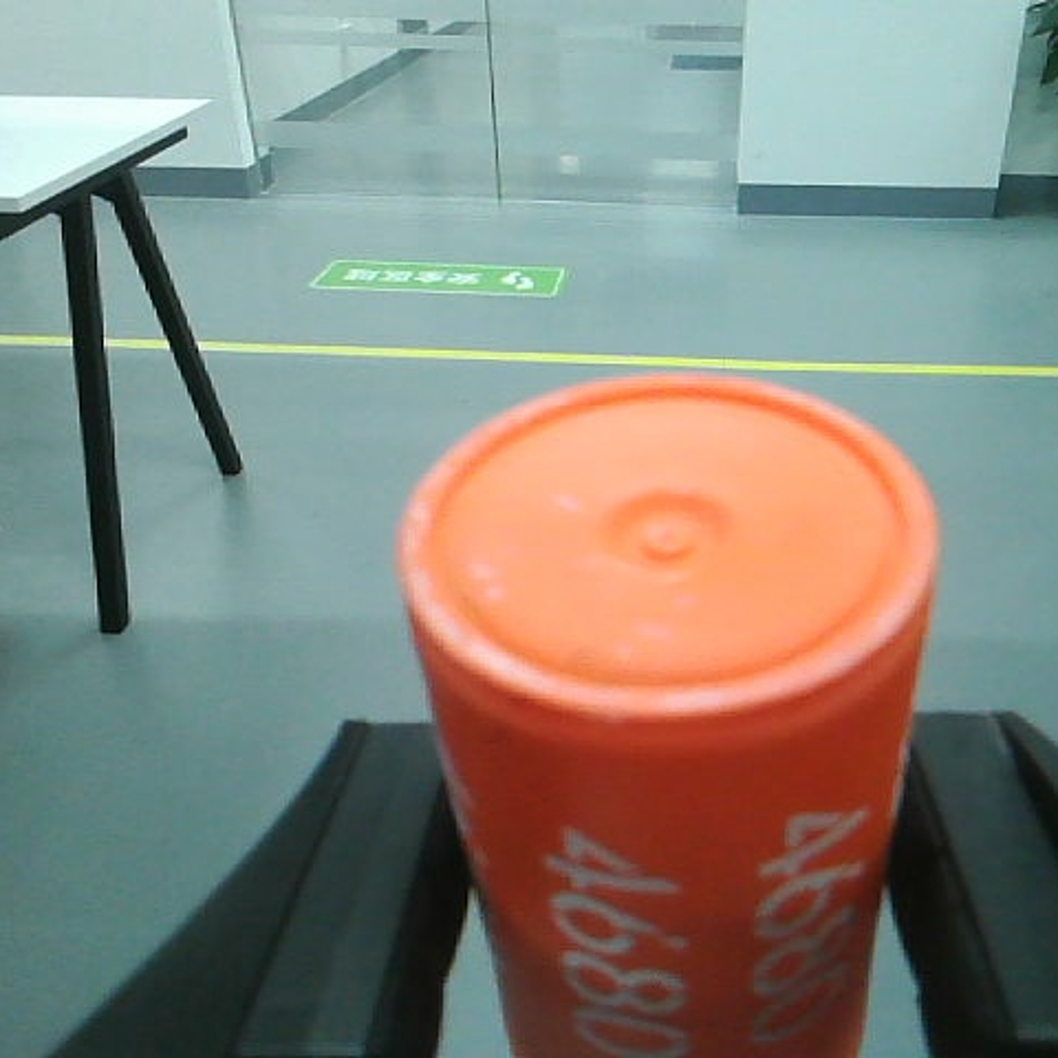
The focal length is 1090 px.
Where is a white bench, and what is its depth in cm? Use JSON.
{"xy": [73, 135], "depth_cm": 179.9}
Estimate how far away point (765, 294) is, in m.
3.304
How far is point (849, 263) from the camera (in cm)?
357.2
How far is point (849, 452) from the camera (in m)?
0.095
